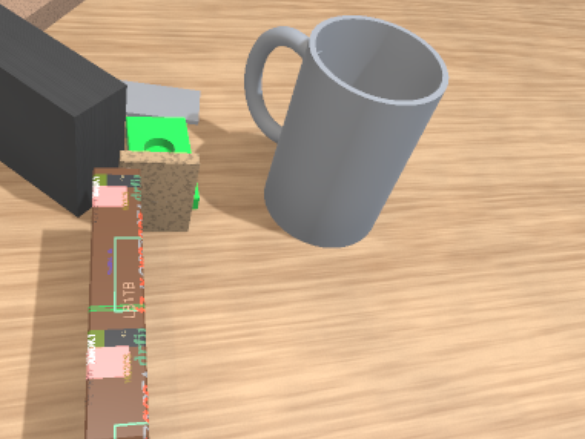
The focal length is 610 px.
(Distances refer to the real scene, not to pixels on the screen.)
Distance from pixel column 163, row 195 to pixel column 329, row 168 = 81 mm
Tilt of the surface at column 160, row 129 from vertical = 89 degrees
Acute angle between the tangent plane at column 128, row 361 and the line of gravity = 90 degrees
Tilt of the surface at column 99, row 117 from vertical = 0 degrees
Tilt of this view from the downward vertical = 42 degrees
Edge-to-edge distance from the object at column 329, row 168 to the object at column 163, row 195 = 47 mm
